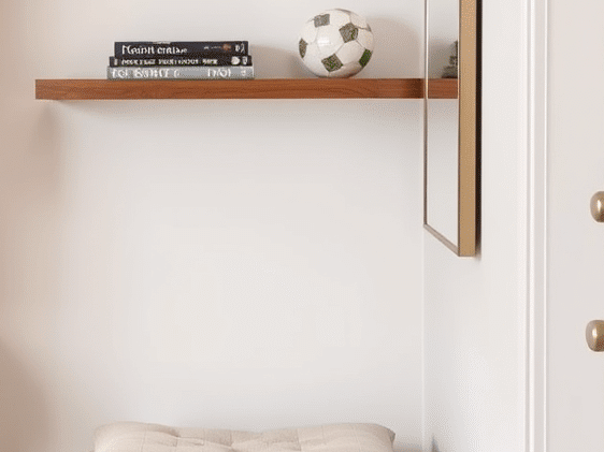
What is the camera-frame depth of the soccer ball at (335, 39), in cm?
299.8
